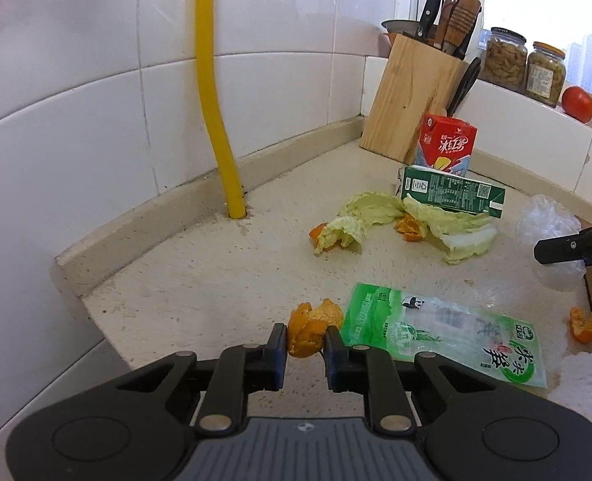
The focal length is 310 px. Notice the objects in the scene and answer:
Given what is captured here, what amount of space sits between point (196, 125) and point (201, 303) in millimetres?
177

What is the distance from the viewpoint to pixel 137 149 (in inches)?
9.48

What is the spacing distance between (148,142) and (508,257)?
38.6 centimetres

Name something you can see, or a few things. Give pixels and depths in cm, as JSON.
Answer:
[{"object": "green snack wrapper", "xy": [438, 333], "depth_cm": 19.8}, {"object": "yellow pipe", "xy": [216, 110], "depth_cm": 27.4}, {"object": "bag", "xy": [550, 221], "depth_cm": 18.4}, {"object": "curled orange peel", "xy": [309, 329], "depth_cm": 13.2}, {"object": "beige counter", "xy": [204, 279], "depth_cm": 24.6}, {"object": "wooden knife block", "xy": [414, 98], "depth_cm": 40.4}]

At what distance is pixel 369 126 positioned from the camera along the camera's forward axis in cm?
48.3

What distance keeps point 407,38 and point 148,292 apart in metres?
0.467

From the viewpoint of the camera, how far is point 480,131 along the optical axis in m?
0.446

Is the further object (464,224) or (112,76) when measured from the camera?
(464,224)

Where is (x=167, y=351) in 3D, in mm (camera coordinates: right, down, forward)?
(-89, 75, 188)

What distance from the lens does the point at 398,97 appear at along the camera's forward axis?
1.383ft

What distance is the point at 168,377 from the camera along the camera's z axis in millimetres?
72

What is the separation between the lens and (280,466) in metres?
0.044

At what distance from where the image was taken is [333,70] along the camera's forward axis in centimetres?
44.0

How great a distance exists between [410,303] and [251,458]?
7.94 inches

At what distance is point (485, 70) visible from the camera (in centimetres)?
41.4

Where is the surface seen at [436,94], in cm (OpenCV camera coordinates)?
(20.2, -21.7, 37.5)

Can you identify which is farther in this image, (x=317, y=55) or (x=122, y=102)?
(x=317, y=55)

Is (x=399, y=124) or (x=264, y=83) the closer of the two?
(x=264, y=83)
